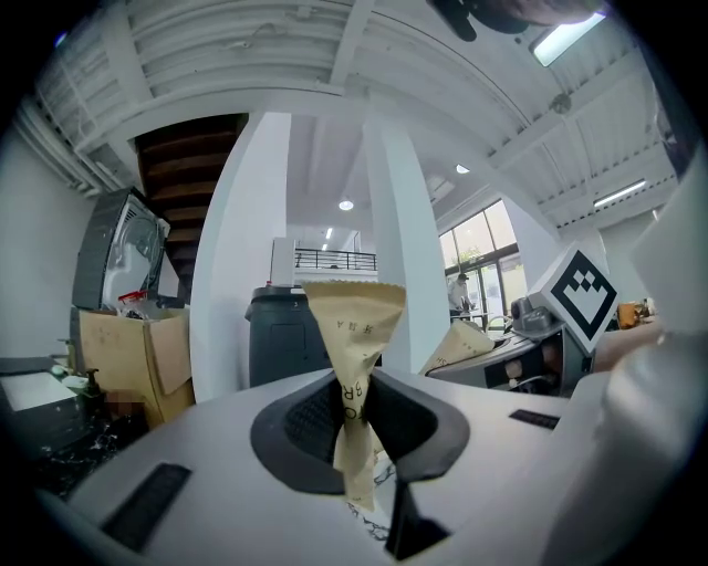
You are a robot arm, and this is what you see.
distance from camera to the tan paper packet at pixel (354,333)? 7.9 centimeters.
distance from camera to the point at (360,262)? 670.9 centimeters.
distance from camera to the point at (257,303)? 72.6 centimeters.
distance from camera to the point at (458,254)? 618.4 centimeters.
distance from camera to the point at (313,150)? 360.9 centimeters.
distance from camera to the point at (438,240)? 66.9 centimeters.
